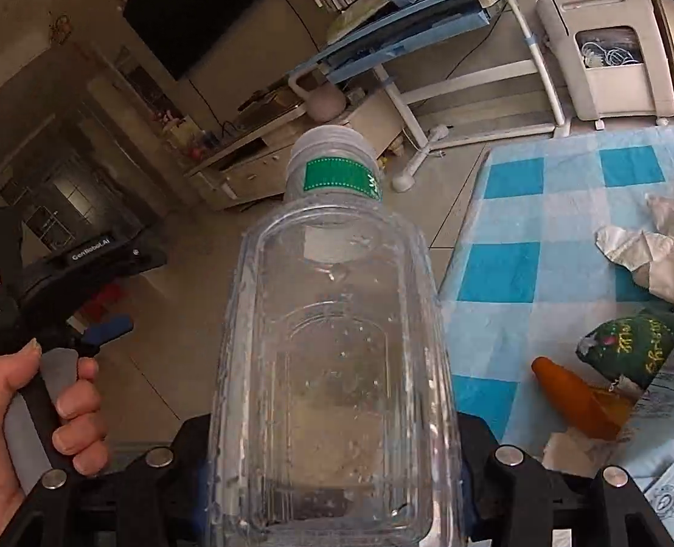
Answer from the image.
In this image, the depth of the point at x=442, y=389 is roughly 8.6 cm.
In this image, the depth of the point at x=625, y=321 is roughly 12.7 cm.
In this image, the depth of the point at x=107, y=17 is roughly 188.2 cm.
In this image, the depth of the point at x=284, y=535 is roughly 6.5 cm.
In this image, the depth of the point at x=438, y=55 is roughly 125.2 cm.
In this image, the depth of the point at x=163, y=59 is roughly 200.6 cm.
